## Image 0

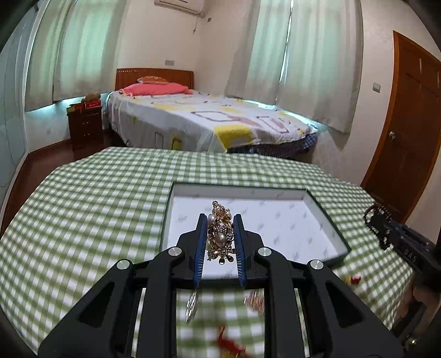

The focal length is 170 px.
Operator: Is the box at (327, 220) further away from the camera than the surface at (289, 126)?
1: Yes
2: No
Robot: 2: No
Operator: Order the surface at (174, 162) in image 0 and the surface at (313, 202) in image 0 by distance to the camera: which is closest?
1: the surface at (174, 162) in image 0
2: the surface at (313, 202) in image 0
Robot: 2: the surface at (313, 202) in image 0
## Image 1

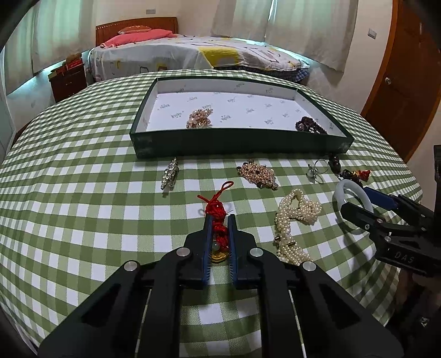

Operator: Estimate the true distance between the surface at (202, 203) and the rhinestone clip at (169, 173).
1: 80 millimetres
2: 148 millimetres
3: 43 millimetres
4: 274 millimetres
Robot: 3: 43 millimetres
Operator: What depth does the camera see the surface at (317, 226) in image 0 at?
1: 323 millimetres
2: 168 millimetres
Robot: 1: 323 millimetres
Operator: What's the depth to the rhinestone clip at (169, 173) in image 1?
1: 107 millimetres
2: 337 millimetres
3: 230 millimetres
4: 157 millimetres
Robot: 4: 157 millimetres
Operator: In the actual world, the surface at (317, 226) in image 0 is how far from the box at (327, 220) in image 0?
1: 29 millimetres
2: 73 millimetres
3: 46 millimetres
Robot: 1: 29 millimetres
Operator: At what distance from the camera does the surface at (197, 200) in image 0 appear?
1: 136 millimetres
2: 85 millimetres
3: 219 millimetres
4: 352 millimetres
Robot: 4: 352 millimetres
